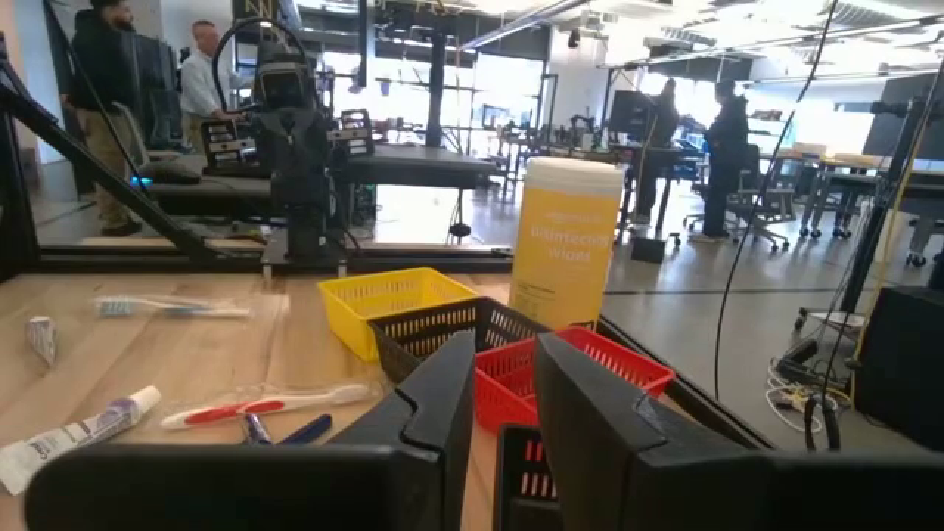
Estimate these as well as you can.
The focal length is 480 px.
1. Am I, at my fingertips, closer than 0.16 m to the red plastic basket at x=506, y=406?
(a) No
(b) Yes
(a) No
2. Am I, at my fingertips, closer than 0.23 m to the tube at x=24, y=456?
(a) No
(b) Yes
(a) No
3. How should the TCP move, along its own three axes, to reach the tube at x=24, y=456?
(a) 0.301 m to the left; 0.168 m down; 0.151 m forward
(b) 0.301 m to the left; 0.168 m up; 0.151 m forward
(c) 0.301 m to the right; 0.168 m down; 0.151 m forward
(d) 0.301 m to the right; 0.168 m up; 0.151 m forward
(a) 0.301 m to the left; 0.168 m down; 0.151 m forward
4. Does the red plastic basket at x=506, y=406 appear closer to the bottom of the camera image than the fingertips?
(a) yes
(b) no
(a) yes
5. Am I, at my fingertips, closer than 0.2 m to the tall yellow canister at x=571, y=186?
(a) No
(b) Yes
(a) No
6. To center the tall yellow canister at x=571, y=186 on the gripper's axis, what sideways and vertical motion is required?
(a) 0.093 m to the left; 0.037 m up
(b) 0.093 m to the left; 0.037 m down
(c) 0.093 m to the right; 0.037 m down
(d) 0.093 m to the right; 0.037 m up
(c) 0.093 m to the right; 0.037 m down
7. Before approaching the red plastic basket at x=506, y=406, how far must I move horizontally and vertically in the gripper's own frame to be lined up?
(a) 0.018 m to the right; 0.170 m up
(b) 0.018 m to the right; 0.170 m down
(b) 0.018 m to the right; 0.170 m down
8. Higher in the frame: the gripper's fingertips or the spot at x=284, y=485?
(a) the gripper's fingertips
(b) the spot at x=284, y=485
(a) the gripper's fingertips
